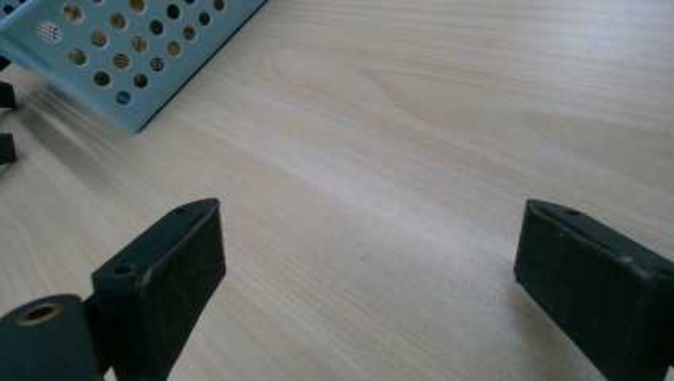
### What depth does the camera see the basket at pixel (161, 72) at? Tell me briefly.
I'd estimate 22.4 centimeters.

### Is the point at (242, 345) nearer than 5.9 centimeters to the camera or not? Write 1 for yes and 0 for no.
0

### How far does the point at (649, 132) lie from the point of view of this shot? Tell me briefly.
The camera is 12.2 centimeters from the point at (649, 132).

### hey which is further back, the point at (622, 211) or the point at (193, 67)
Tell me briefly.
The point at (193, 67) is farther.

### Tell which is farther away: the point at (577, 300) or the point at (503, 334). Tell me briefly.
That's the point at (503, 334).

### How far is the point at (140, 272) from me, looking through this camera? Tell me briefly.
Its depth is about 6.0 centimeters.

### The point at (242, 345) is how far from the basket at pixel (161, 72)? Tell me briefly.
I get 18.3 centimeters.

